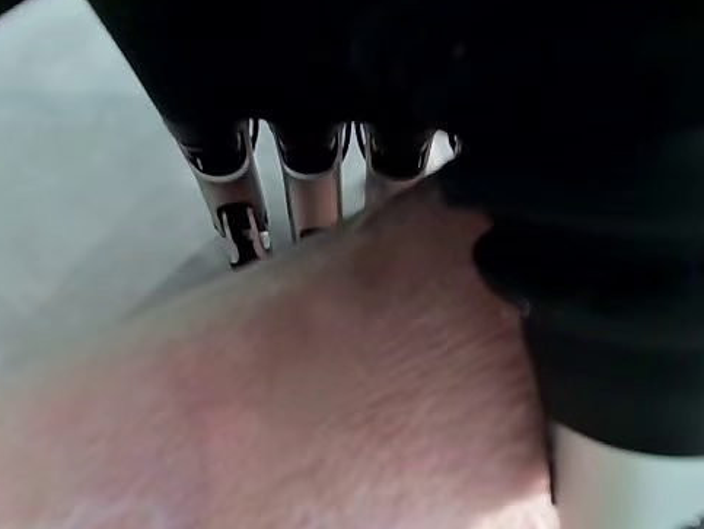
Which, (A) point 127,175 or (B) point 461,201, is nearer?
(B) point 461,201

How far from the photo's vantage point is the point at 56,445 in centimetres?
13.1

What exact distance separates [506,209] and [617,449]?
0.135 ft

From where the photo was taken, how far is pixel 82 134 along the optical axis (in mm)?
170

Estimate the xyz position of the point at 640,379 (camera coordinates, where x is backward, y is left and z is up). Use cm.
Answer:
(-6.1, -4.0, -1.6)

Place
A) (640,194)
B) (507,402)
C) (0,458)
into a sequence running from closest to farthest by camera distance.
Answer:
(640,194)
(507,402)
(0,458)

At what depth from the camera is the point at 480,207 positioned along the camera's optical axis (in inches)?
2.68

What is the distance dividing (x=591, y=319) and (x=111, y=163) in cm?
16.6

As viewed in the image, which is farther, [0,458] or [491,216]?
[0,458]

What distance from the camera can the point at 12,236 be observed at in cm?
16.9

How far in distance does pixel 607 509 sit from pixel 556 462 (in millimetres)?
11

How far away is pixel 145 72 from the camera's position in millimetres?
76

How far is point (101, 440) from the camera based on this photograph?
126 millimetres

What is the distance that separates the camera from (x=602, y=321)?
2.38 inches

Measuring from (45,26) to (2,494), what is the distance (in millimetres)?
154

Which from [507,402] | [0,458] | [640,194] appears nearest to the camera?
[640,194]

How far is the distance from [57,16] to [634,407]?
20.5cm

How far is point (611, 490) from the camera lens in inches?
2.80

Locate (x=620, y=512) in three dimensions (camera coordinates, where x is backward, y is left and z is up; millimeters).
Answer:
(-72, -45, -42)

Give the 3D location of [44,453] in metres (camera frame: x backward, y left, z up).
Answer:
(-0.132, 0.091, -0.056)

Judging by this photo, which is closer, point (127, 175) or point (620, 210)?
point (620, 210)

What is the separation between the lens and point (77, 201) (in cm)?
17.0
